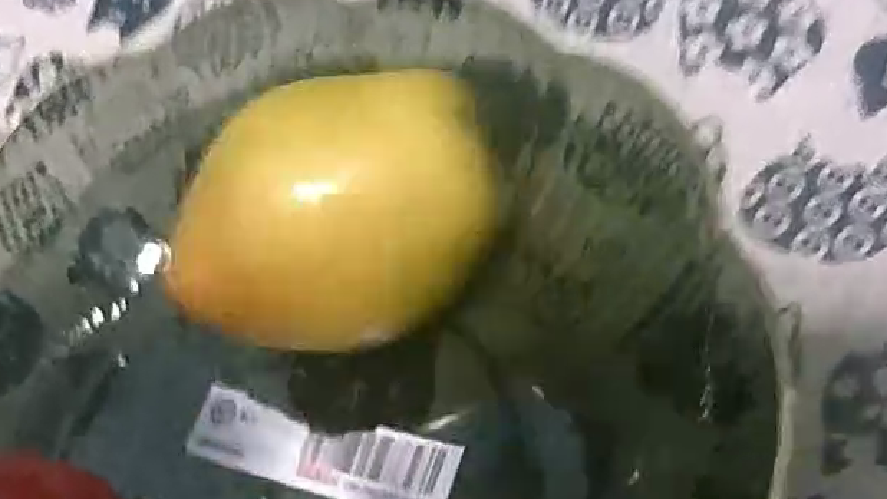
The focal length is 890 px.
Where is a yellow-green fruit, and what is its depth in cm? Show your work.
Location: (345, 205)
Endpoints: (174, 227), (499, 200)
Size in the image = sqrt((499 - 174)^2 + (227 - 200)^2) = 326 px
Physical size: about 7.8 cm
Distance from the camera = focal length * physical size / size in the image = 890 * 7.8 / 326 = 21.3 cm
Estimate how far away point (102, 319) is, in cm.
26.2
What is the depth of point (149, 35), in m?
0.309
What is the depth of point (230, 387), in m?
0.237
